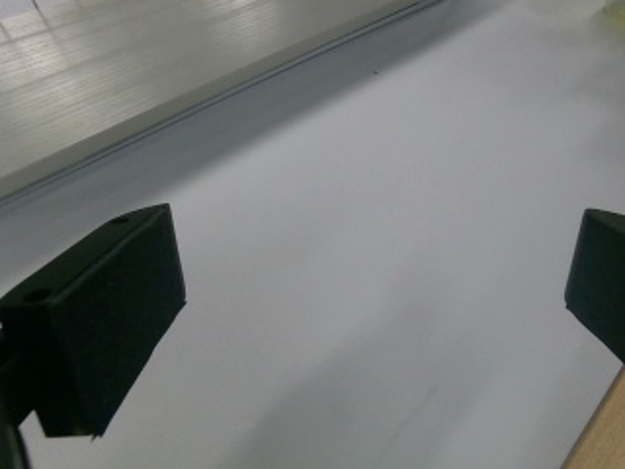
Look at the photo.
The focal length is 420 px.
Relative to the camera, the point at <319, 53> sits at a depth of 29 centimetres.
The offset in depth of the point at <26, 139> relative to the point at <198, 409> is 7 centimetres.
The distance from the camera to the point at <524, 92> is 26 centimetres.
Straight-line distance, the point at <379, 282> to the point at <295, 235>: 4 centimetres.
The real-world distance between the point at <198, 409> and the point at <319, 53> is approximately 23 centimetres.
Of the point at <379, 282> and the point at <73, 372>, the more remote from the camera is the point at <379, 282>.
From the viewpoint of this photo, the point at <295, 235> is 19 centimetres away.
